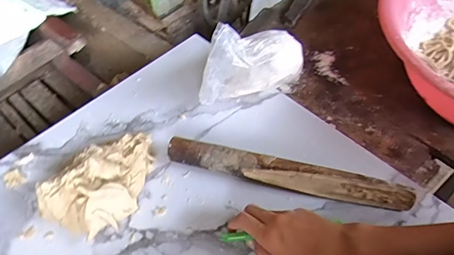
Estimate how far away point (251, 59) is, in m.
0.547
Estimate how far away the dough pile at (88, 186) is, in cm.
50.2
